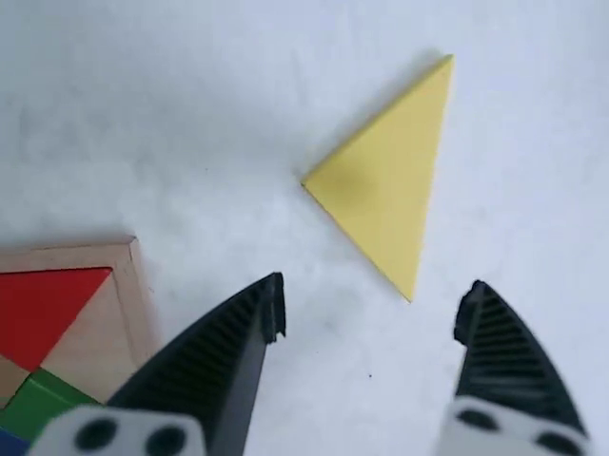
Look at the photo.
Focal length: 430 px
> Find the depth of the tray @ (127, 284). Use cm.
~18.3 cm
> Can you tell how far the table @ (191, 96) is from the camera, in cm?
~15.9 cm
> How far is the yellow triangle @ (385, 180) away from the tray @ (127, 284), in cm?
~11.6 cm
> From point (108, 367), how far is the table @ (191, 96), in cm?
~13.3 cm
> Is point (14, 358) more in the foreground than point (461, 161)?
No
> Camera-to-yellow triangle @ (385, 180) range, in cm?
~16.7 cm
